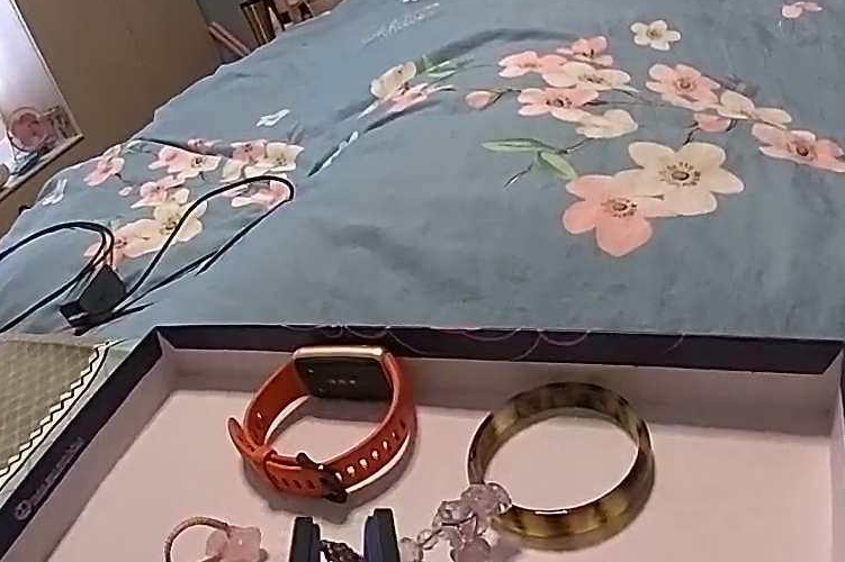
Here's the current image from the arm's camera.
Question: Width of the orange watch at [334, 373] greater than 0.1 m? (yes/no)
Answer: no

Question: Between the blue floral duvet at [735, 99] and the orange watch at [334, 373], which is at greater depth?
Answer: the blue floral duvet

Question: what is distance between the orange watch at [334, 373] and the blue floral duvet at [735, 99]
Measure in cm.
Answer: 54.6 cm

